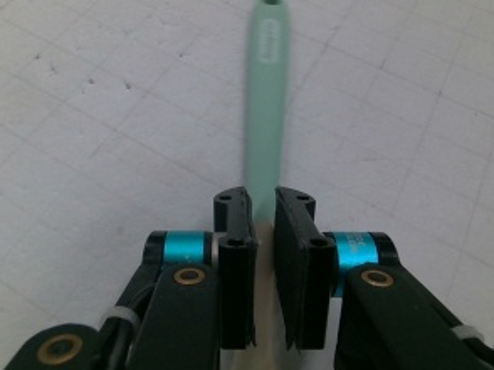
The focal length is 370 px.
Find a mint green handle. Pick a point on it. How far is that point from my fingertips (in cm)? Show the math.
Where the fingertips would meet: at (256, 225), depth ~ 11.4 cm
Mint green handle: at (268, 54), depth ~ 14.8 cm
Ahead = object depth - fingertip depth = 14.8 - 11.4 = 3.4 cm
Right of the fingertips ~ 0.8 cm
Down from the fingertips ~ -6.7 cm
Straight-line distance = sqrt(ahead**2 + right**2 + down**2) = sqrt(3.4**2 + 0.8**2 + (-6.7)**2) = 7.6 cm
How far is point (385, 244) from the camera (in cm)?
7.8
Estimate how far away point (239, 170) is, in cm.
12.6
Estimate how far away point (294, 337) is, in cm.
8.0
